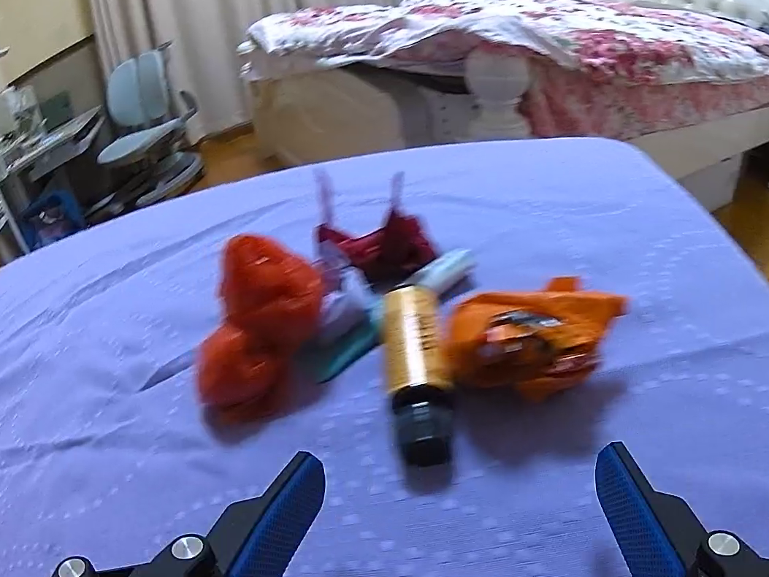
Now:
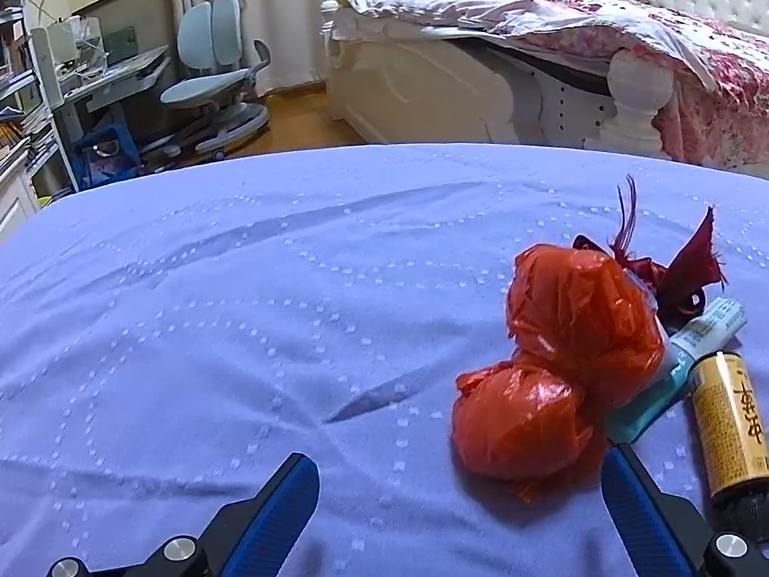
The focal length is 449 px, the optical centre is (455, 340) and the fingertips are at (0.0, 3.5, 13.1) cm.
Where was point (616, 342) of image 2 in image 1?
[270, 295]
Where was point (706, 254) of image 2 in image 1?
[398, 214]
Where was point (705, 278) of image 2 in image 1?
[403, 237]
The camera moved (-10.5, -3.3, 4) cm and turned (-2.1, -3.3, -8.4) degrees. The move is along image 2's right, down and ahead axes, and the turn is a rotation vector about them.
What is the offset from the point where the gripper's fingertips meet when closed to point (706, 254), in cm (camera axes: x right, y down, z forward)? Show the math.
Same point in image 1: (398, 214)
Lens distortion: too large to triangulate
Depth: about 15.8 cm
Right of the camera: about 10.1 cm
Down from the camera: about -3.5 cm
Offset = (right, down, depth) - fingertips = (10.1, -3.5, 15.8) - (0.0, 3.5, 13.1) = (10.1, -7.0, 2.7) cm
Would closing now pinch that exact spot? no
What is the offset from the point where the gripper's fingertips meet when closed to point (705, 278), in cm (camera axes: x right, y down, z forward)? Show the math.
Same point in image 1: (403, 237)
Lens distortion: too large to triangulate
Depth: about 16.5 cm
Right of the camera: about 10.4 cm
Down from the camera: about -2.6 cm
Offset = (right, down, depth) - fingertips = (10.4, -2.6, 16.5) - (0.0, 3.5, 13.1) = (10.4, -6.1, 3.4) cm
Would closing now pinch that exact spot? no
